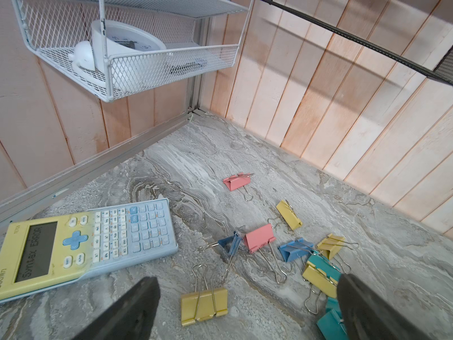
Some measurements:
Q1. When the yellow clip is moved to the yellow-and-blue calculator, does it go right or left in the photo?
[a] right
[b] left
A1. b

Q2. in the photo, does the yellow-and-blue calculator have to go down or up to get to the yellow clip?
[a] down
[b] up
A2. a

